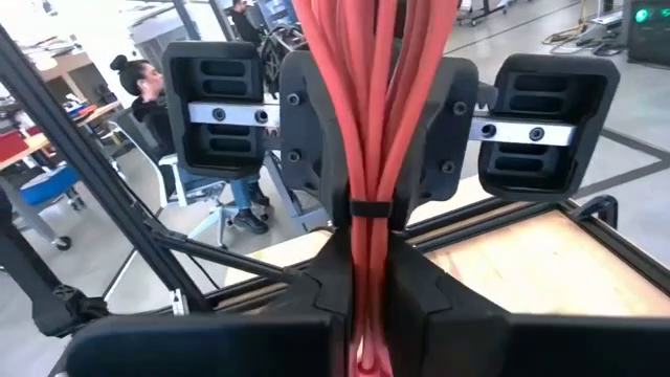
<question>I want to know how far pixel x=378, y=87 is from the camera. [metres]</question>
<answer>~0.077 m</answer>
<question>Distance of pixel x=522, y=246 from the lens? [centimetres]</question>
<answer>~59.1 cm</answer>
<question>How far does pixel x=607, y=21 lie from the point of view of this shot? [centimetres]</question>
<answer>~346.6 cm</answer>
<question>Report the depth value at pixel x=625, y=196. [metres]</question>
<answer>~1.692 m</answer>
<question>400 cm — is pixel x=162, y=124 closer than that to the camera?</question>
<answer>yes</answer>
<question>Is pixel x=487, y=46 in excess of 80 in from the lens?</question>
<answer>yes</answer>
